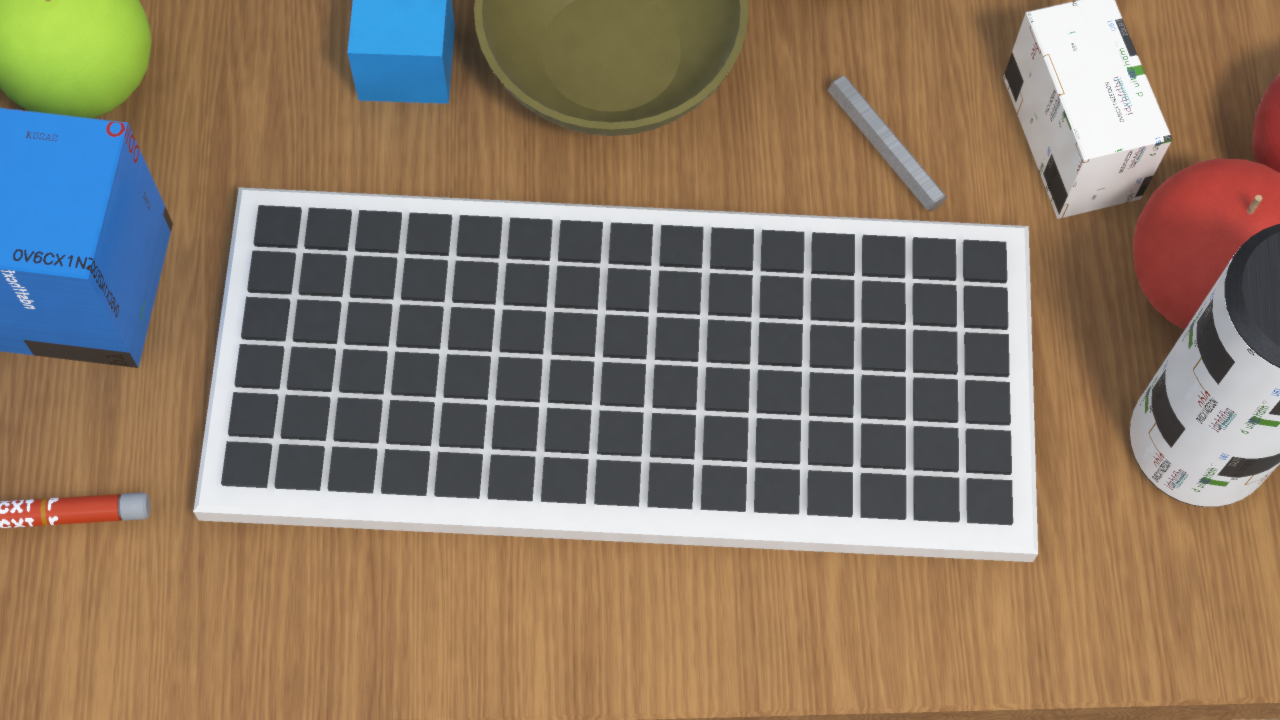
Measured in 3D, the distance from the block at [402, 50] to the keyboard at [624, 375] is 15.2 cm.
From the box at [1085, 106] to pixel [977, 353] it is 10.0 cm.
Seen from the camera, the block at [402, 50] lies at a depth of 76.7 cm.
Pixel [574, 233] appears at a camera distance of 75.9 cm.
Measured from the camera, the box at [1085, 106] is 74.6 cm away.
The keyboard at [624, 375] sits 73.7 cm from the camera.
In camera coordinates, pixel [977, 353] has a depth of 74.3 cm.
